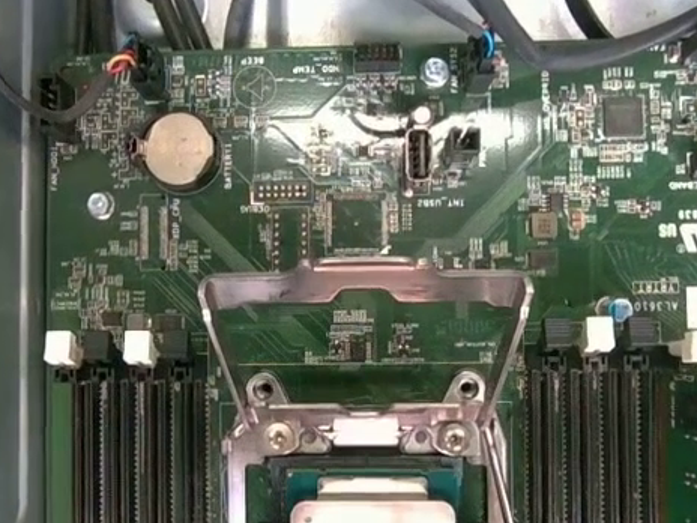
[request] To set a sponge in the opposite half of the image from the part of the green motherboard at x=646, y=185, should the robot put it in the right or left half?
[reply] left
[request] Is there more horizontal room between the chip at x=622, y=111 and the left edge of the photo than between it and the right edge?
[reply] yes
